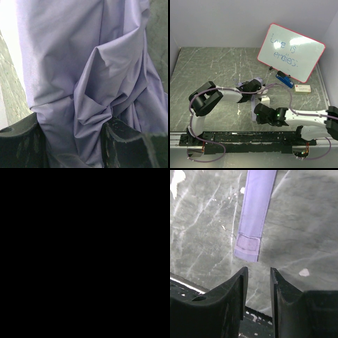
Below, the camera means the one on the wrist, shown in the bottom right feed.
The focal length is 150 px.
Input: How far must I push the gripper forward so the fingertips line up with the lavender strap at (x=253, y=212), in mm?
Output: 53 millimetres
